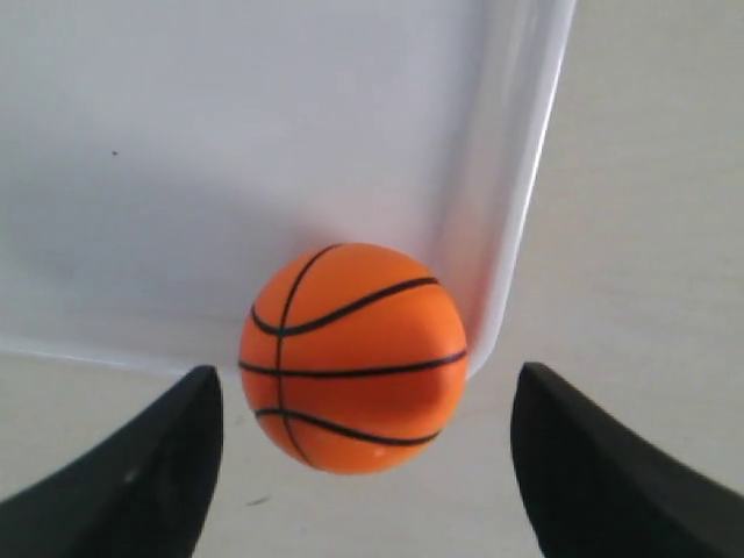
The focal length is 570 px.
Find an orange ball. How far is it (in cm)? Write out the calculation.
Pixel: (355, 357)
Opposite edges: (353, 244), (353, 472)
Size in pixels = 472 − 244 = 228 px
Actual size ≈ 5.4 cm
Depth = focal length × actual size ÷ size in pixels = 570 × 5.4 ÷ 228 = 13.5 cm
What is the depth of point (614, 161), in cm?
16.4
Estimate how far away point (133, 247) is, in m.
0.181
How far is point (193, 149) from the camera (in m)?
0.169
